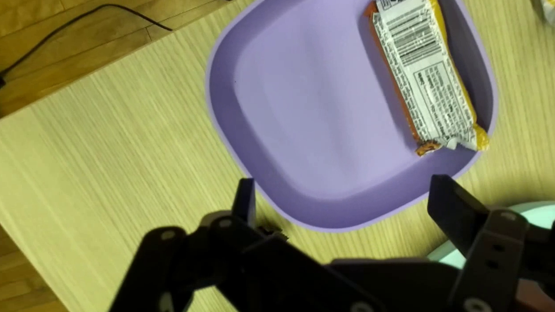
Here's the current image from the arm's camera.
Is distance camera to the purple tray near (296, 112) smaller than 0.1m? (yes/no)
No.

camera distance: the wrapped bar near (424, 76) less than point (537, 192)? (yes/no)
Yes.

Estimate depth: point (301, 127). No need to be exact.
26cm.

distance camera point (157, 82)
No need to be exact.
26cm.

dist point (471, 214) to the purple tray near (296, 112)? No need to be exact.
16cm.

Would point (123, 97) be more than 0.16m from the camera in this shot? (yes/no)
Yes.

